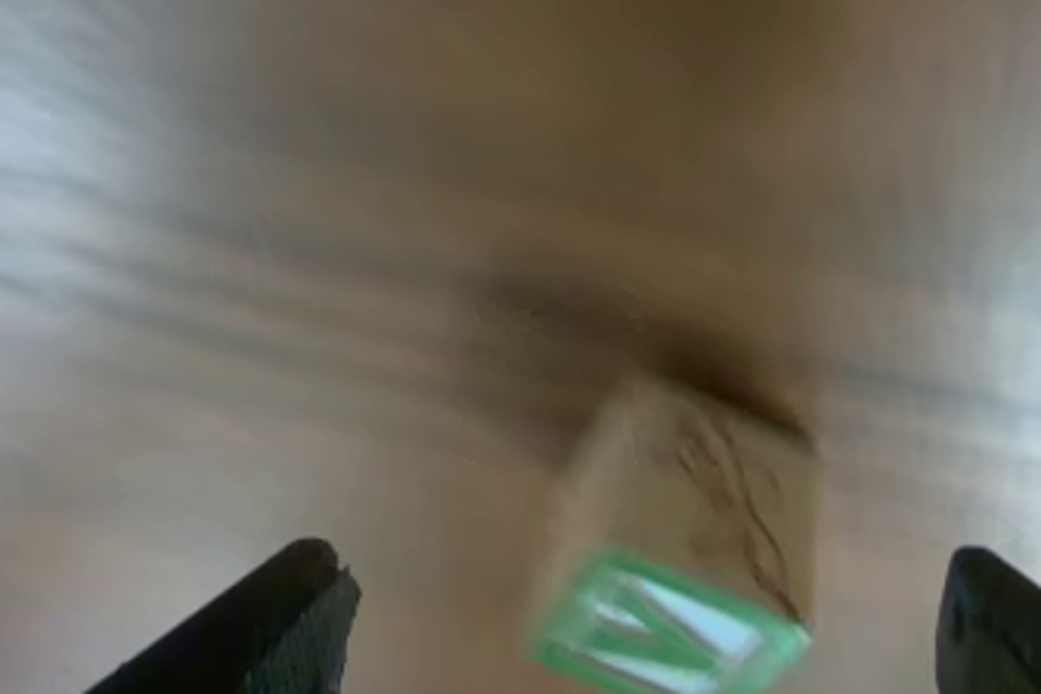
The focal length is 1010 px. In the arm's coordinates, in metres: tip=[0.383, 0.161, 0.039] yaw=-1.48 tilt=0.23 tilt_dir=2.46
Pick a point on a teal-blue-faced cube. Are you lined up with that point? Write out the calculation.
Teal-blue-faced cube: at (676, 596)
Spot straight below the gripper: (697, 280)
Gap right in the image ≈ 0.001 m
Gap up in the image ≈ -0.028 m
Image right, in the arm's axes = (cos(yaw), sin(yaw)) = (cos(-1.48), sin(-1.48)) = (0.091, -0.996)
Image up, in the arm's axes = (-sin(yaw), cos(yaw)) = (0.996, 0.091)
Move = gap right × image right + gap up × image up = 0.001 × (0.091, -0.996) + (-0.028) × (0.996, 0.091) = (-0.028, -0.004) m
New position = tip + move = (0.383, 0.161) + (-0.028, -0.004) = (0.355, 0.157) m
Length of the move = √((-0.028)² + (-0.004)²) = 0.028 m
Lined up (within 0.02 m)? 0.028 ≥ 0.02, so no
